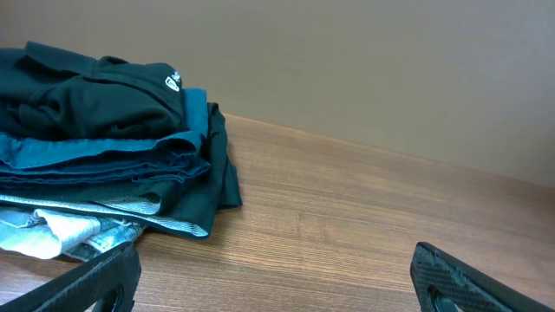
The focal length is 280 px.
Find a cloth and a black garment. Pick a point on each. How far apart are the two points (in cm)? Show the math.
Cloth: at (43, 233), depth ≈ 23.7 cm
Black garment: at (74, 96), depth ≈ 26.6 cm
Gap in the image plane ≈ 12.3 cm
Depth gap = 26.6 - 23.7 = 2.9 cm
Total distance = sqrt(gap in the image plane^2 + depth gap^2) = sqrt(12.3^2 + 2.9^2) = 12.6 cm
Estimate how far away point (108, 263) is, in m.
0.078
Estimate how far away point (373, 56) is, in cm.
54.6
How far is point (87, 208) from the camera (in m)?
0.243
